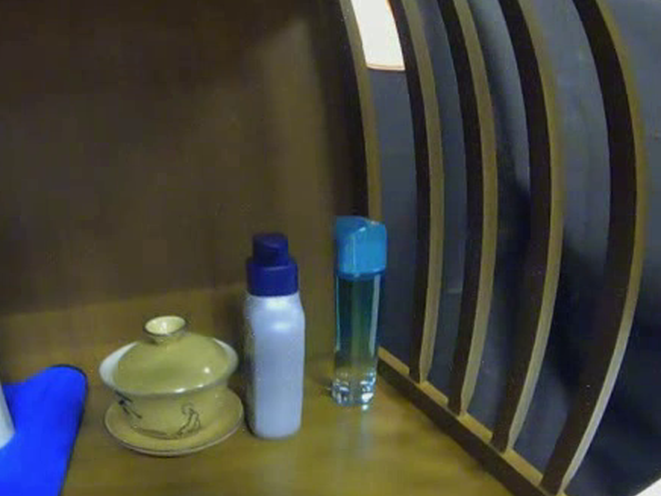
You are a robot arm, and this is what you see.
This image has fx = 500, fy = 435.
<question>Depth-wise, which is further back, the spot at pixel (310, 82) or the spot at pixel (64, 126)? Return JSON.</question>
<answer>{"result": "spot at pixel (310, 82)"}</answer>
<question>At what distance from the camera does the spot at pixel (281, 41) appear (cm)? Return JSON.</question>
<answer>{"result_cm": 36.1}</answer>
<question>Who's farther from the camera here, the spot at pixel (73, 55) or the spot at pixel (216, 90)? Return JSON.</question>
<answer>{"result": "spot at pixel (216, 90)"}</answer>
<question>What's the z-distance of the spot at pixel (72, 387) from the camera (cm)? Return JSON.</question>
<answer>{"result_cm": 29.8}</answer>
